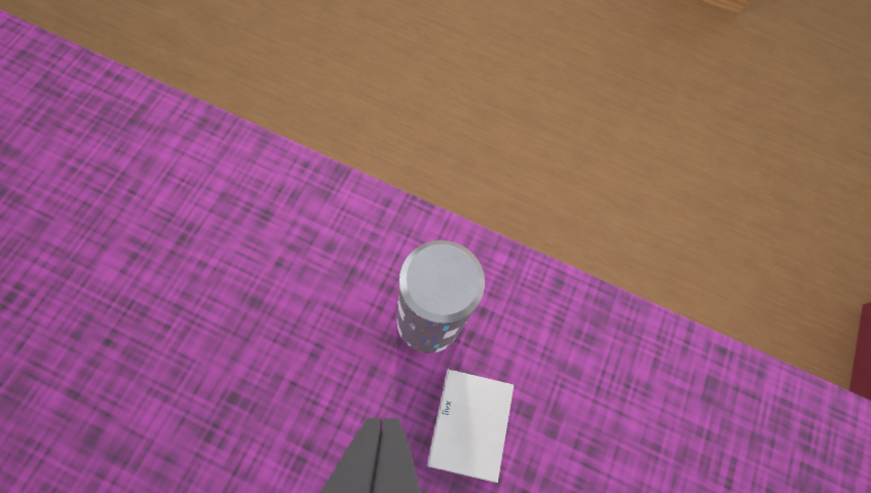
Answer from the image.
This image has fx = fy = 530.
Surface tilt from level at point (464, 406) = 0 deg
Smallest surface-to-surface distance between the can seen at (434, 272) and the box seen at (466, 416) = 1.7 centimeters
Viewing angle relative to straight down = 20 deg
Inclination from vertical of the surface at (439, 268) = 90 deg
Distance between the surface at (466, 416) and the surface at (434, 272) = 14.8 centimeters
